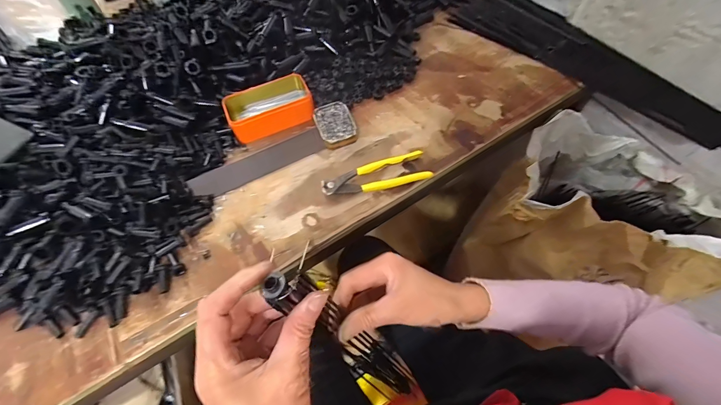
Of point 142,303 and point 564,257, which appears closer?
point 142,303

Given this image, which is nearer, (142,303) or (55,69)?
(142,303)

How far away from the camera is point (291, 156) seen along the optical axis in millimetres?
546

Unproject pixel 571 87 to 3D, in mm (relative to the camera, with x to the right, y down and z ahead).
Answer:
(360, -197, 553)

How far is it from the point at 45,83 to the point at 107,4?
0.34 metres

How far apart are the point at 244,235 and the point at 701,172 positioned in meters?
0.76

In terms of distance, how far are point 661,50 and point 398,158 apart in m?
0.48

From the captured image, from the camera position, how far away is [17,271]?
44.2 cm

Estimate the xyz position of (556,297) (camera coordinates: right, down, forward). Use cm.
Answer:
(22.0, 10.7, 36.3)

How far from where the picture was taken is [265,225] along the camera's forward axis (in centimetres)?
47.3

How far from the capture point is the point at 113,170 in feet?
1.50

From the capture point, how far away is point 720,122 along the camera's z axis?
19.81 inches

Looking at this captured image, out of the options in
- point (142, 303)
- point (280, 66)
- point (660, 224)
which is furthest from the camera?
point (660, 224)

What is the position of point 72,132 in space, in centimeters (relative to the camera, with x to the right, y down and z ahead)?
(-42.3, -10.3, 47.5)

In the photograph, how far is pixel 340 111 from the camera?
0.56m

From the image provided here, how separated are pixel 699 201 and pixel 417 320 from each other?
514mm

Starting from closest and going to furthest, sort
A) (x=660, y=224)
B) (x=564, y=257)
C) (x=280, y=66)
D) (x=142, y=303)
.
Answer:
(x=142, y=303) < (x=564, y=257) < (x=280, y=66) < (x=660, y=224)

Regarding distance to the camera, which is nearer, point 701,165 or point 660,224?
point 701,165

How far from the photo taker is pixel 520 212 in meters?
0.53

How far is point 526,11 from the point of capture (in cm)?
63.1

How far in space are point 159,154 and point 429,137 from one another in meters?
0.43

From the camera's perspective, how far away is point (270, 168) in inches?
21.26

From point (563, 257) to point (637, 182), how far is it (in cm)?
23.8
